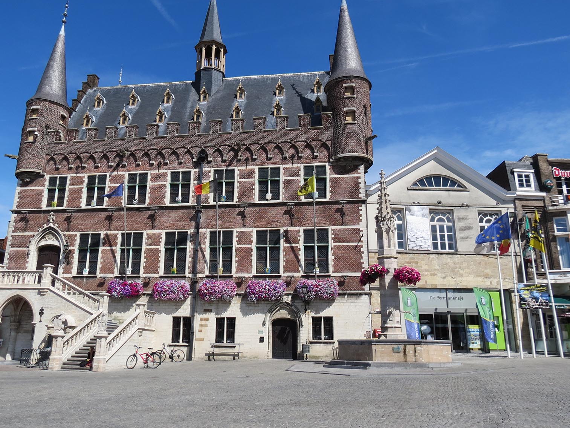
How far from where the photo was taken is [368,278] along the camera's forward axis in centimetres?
2005

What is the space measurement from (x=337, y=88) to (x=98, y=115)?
15753mm

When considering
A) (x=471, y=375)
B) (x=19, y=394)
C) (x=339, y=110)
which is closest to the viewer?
(x=19, y=394)

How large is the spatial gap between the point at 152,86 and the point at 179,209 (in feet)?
35.2

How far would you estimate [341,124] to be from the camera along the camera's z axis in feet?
89.4

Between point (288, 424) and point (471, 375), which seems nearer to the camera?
point (288, 424)

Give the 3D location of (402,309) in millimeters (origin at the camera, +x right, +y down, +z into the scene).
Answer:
(6863, 5584, 29221)

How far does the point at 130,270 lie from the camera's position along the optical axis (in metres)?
26.8

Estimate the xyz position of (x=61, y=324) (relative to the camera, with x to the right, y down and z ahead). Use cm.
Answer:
(-980, 482, 2128)

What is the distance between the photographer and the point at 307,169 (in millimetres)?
27299

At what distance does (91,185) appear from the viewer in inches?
1126

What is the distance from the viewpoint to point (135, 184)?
2833 cm

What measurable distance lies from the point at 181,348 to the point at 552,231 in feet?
79.2

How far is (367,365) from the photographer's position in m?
17.0

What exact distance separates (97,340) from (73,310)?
4.96 meters

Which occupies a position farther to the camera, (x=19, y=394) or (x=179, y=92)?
(x=179, y=92)

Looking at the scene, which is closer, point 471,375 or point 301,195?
point 471,375

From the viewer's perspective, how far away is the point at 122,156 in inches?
1132

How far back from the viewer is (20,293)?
2409cm

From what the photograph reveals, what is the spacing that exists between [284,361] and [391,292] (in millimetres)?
6797

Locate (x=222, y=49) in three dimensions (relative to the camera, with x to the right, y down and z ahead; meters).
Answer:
(-4.26, -11.22, 33.22)

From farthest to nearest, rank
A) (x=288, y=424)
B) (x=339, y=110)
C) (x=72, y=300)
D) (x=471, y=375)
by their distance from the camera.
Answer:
(x=339, y=110) > (x=72, y=300) > (x=471, y=375) > (x=288, y=424)

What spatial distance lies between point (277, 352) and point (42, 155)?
1837 cm
